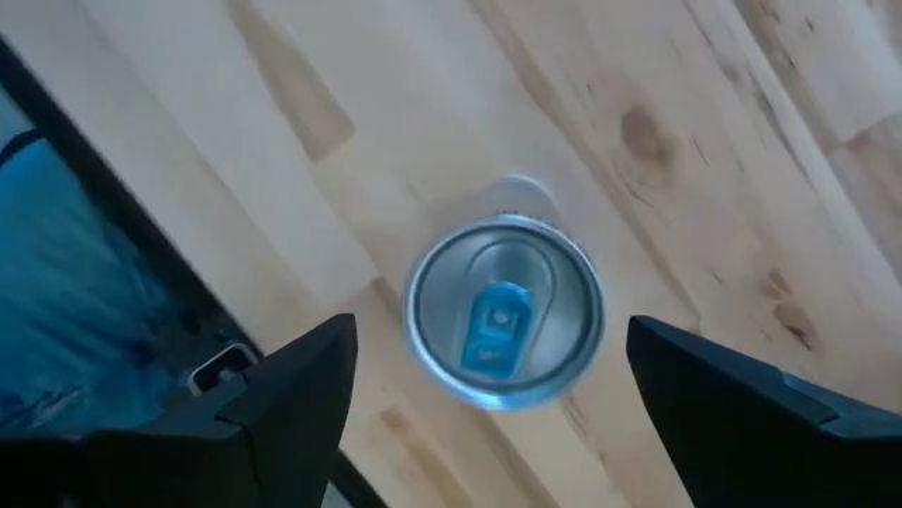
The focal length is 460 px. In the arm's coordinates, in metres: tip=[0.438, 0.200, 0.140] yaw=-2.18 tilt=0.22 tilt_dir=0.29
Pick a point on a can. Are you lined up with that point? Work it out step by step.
Can: pixel (502, 297)
Spot straight below the gripper: (506, 320)
Gap right in the image ≈ -0.001 m
Gap up in the image ≈ 0.005 m
Image right, in the arm's axes = (cos(yaw), sin(yaw)) = (cos(-2.18), sin(-2.18)) = (-0.572, -0.820)
Image up, in the arm's axes = (-sin(yaw), cos(yaw)) = (0.820, -0.572)
Move = gap right · image right + gap up · image up = -0.001 · (-0.572, -0.820) + 0.005 · (0.820, -0.572) = (0.005, -0.002) m
Target = tip + move = (0.438, 0.200) + (0.005, -0.002) = (0.443, 0.198) m
Distance to move = √(0.005² + (-0.002)²) = 0.005 m
Lined up (within 0.02 m)? 0.005 < 0.02, so yes
